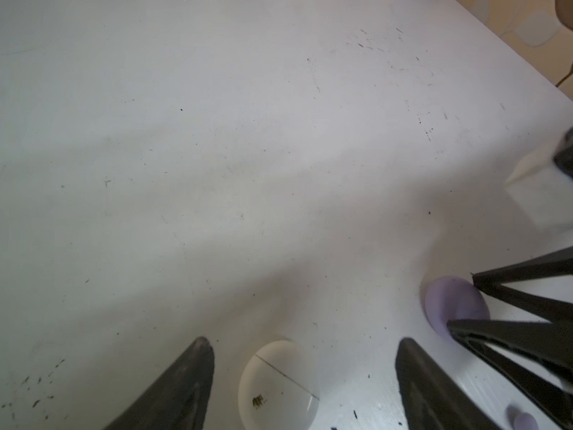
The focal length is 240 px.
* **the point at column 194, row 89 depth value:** 10.3 in
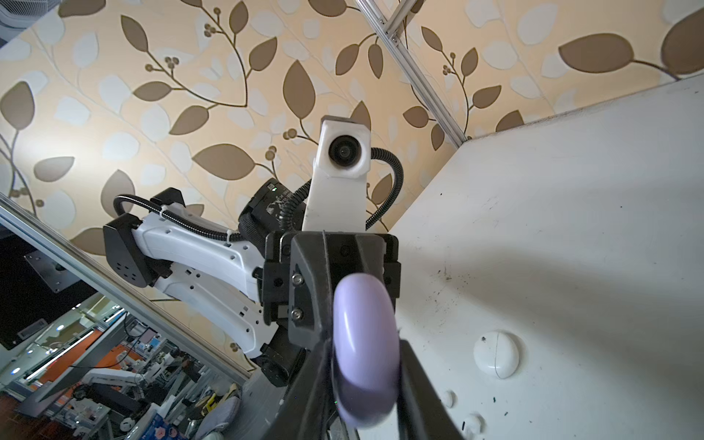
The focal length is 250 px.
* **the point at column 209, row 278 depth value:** 16.0 in
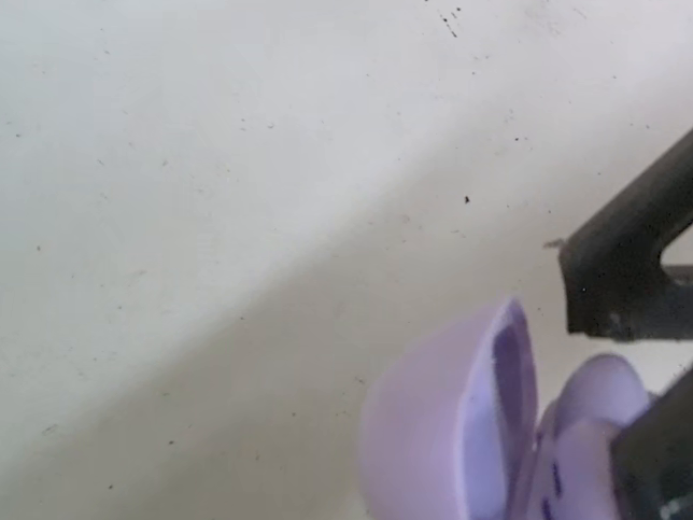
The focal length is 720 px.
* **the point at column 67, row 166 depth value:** 11.4 in
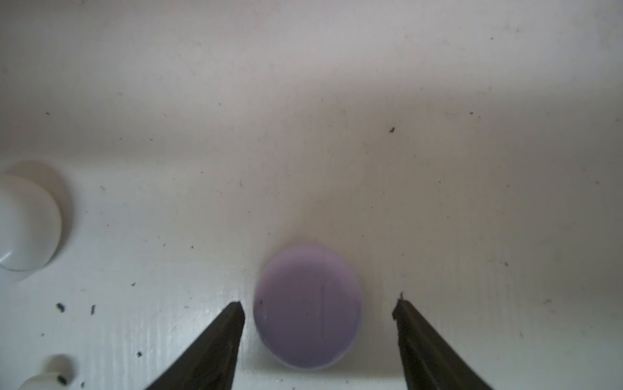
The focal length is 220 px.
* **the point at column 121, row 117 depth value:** 4.6 in
